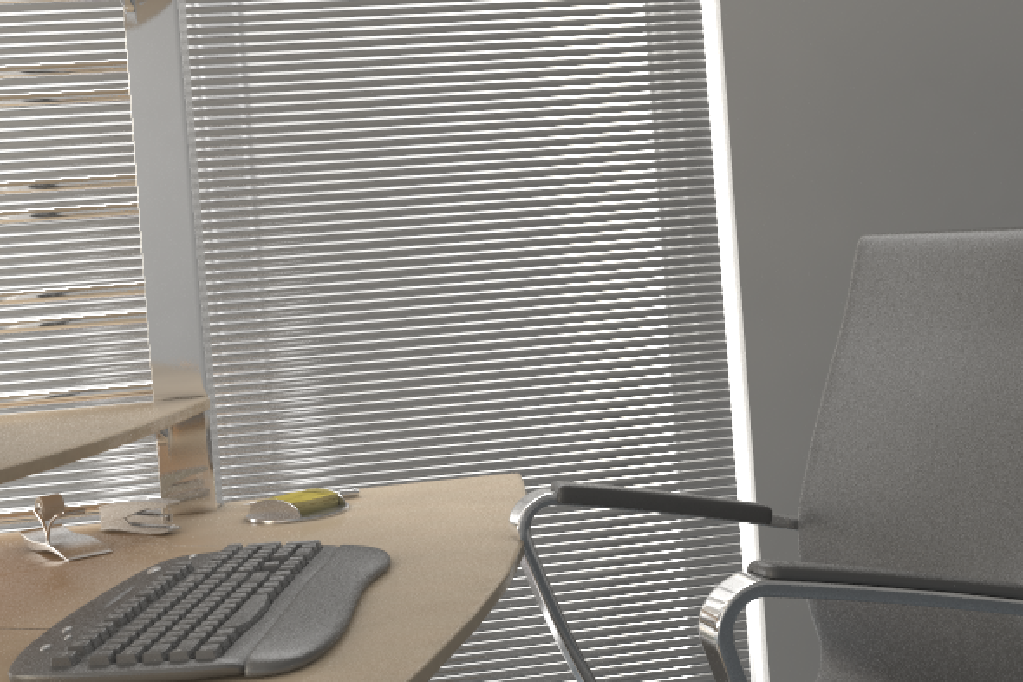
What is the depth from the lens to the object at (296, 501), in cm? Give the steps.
Opposite edges: (249, 511), (357, 496)
Real size parallel to the image plane ≈ 15.0 cm
Size in pixels = √((357 − 249)² + (511 − 496)²) = 109 px
Focal length ≈ 1540 px
Distance = focal length × real size ÷ size in pixels = 1540 × 15.0 ÷ 109 = 211.9 cm
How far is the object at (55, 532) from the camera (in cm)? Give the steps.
Opposite edges: (38, 497), (93, 556)
Real size parallel to the image plane ≈ 10.0 cm
Size in pixels = √((93 − 38)² + (556 − 497)²) = 81 px
Distance = focal length × real size ÷ size in pixels = 1540 × 10.0 ÷ 81 = 190.1 cm
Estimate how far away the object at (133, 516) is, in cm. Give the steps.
Opposite edges: (100, 521), (173, 515)
Real size parallel to the image plane ≈ 9.4 cm
Size in pixels = √((173 − 100)² + (521 − 515)²) = 73 px
Distance = focal length × real size ÷ size in pixels = 1540 × 9.4 ÷ 73 = 198.3 cm
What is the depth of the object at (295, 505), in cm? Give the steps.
Opposite edges: (246, 515), (358, 492)
Real size parallel to the image plane ≈ 15.0 cm
Size in pixels = √((358 − 246)² + (515 − 492)²) = 114 px
Distance = focal length × real size ÷ size in pixels = 1540 × 15.0 ÷ 114 = 202.6 cm
